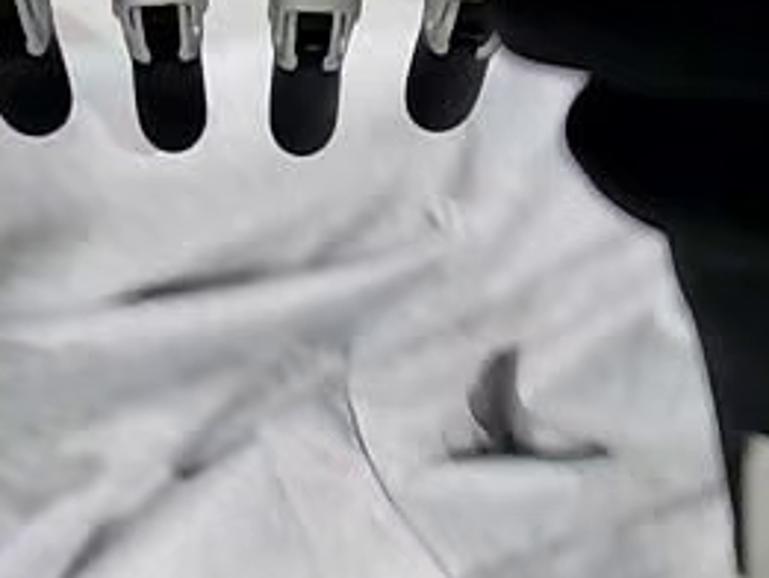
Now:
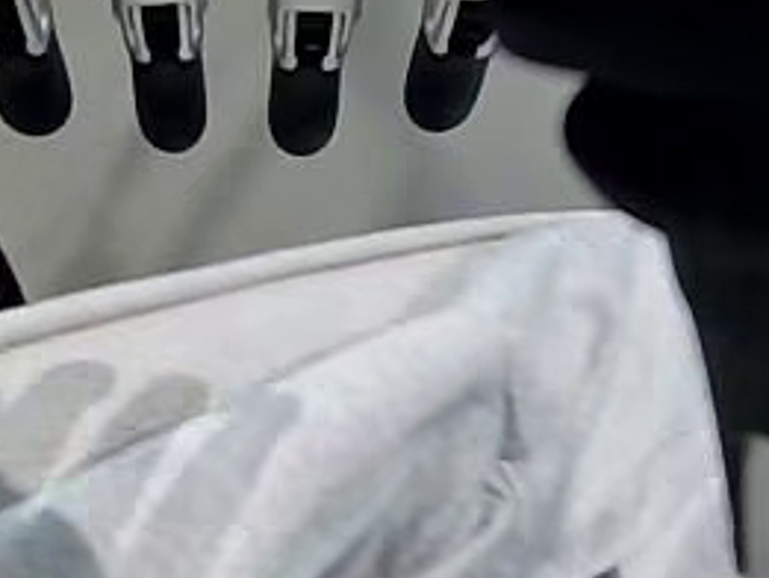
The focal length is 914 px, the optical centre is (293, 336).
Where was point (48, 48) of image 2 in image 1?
on the gripper
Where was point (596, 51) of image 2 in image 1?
on the gripper
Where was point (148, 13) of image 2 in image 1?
on the gripper
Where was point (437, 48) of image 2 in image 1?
on the gripper
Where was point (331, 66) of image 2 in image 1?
on the gripper
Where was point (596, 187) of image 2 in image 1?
on the gripper
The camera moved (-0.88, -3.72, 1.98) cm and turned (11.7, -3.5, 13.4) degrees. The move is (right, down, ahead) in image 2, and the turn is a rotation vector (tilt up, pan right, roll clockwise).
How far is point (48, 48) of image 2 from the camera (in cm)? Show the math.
Same point in image 1: it moves with the camera, so can't triangulate
Estimated depth ≈ 17.5 cm
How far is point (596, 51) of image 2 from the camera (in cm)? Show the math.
Same point in image 1: it moves with the camera, so can't triangulate
Estimated depth ≈ 6.6 cm
